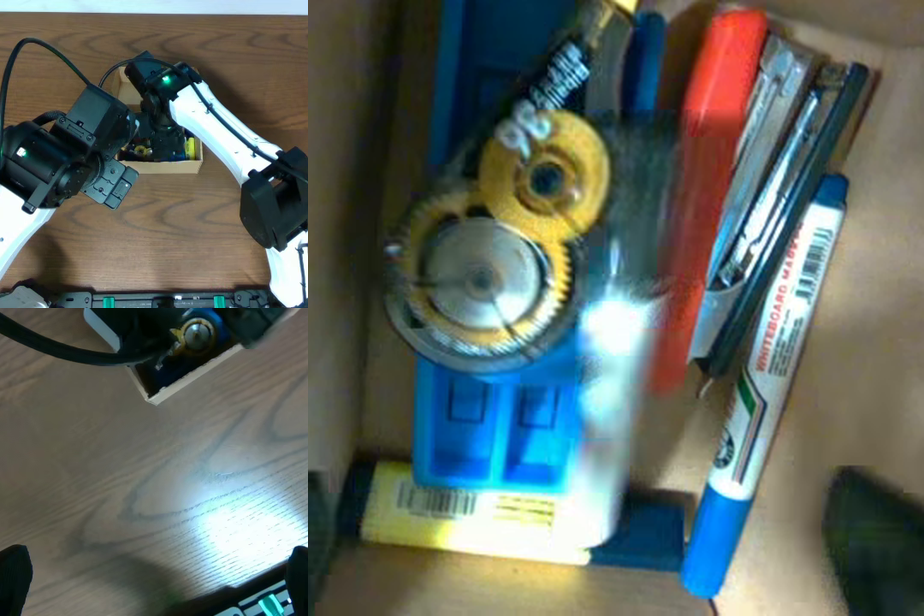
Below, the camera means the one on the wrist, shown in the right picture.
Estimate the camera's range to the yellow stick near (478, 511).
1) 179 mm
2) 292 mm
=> 1)
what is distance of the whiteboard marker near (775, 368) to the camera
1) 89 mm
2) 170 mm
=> 2)
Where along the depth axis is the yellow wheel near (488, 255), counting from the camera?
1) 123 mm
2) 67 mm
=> 1)
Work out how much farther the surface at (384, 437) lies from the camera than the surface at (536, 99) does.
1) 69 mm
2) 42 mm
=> 1)
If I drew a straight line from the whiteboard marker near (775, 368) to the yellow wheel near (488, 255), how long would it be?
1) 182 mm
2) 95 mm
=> 2)
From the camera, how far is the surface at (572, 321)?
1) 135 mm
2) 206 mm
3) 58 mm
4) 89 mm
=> 1)
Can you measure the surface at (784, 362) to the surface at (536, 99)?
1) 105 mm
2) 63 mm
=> 1)
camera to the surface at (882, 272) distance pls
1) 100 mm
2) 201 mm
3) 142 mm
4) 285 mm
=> 3)
